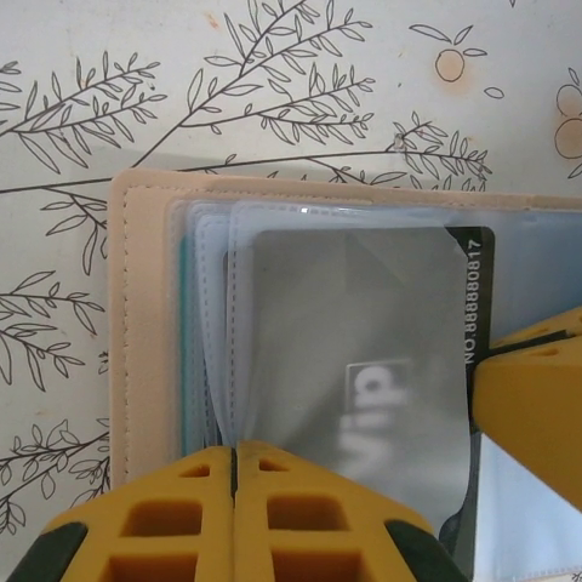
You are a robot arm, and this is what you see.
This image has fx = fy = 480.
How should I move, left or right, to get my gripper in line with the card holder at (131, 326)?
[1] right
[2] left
[2] left
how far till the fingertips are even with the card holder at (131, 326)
1.4 cm.
